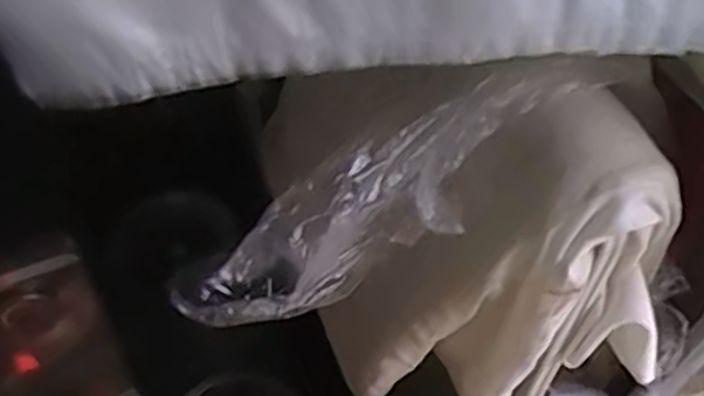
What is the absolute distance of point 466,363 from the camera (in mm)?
618

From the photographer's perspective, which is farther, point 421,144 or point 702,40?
point 421,144

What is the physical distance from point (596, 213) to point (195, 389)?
615mm

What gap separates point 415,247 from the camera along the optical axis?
51.1 centimetres

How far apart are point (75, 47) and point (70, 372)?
0.612m

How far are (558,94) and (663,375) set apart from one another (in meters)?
0.246

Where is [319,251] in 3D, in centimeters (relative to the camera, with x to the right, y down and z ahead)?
(-1.9, 3.2, 44.8)

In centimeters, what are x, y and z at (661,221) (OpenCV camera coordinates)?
(18.4, 1.4, 45.0)

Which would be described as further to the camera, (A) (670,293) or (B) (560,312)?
(A) (670,293)

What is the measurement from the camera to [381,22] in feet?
0.787

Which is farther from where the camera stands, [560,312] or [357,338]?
[357,338]

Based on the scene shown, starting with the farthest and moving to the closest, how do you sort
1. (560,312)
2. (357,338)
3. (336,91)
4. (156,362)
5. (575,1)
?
(156,362)
(336,91)
(357,338)
(560,312)
(575,1)

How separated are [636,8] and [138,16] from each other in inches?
6.10

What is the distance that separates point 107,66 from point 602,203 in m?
0.299

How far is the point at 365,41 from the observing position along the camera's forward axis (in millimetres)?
243

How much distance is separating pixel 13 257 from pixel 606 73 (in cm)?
44.7

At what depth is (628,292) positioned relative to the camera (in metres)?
0.494

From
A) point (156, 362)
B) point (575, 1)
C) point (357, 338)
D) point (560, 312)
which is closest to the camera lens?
point (575, 1)

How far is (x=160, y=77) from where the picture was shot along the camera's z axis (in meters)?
0.236

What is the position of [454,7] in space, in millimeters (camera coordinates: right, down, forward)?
(32, -59, 235)

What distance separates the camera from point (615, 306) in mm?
502

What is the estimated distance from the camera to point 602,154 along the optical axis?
1.431 feet

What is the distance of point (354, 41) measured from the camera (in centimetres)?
24.2
